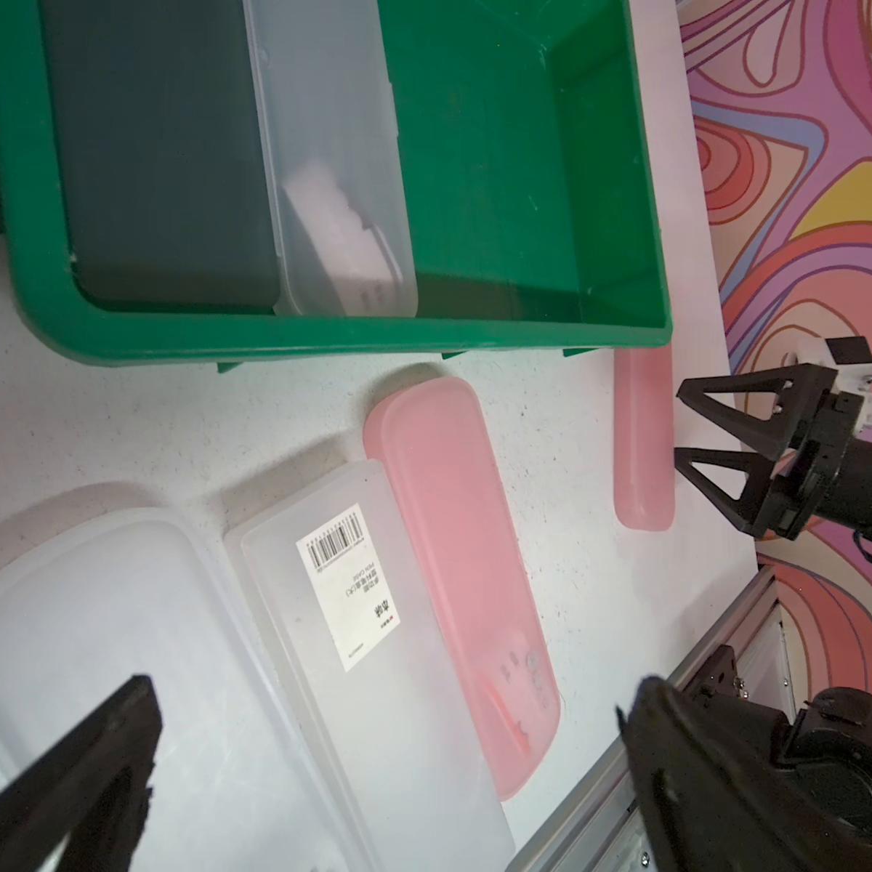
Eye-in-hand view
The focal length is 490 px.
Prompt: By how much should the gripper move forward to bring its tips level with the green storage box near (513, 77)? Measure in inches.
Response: 13.9 in

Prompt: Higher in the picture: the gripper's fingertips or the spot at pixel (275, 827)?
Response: The gripper's fingertips

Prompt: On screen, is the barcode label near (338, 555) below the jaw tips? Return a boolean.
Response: False

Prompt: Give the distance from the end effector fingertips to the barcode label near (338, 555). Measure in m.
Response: 0.105 m

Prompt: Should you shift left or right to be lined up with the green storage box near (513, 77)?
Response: Right

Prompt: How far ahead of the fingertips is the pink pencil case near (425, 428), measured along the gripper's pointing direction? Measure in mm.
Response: 159 mm

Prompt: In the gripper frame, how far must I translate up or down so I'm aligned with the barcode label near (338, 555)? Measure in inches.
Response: Down by 1.8 in

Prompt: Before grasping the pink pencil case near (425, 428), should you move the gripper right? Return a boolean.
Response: True

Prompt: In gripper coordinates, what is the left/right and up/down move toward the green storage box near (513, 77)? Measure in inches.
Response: Right by 3.4 in, up by 5.5 in

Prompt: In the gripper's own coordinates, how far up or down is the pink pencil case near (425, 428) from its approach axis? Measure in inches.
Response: Down by 1.0 in

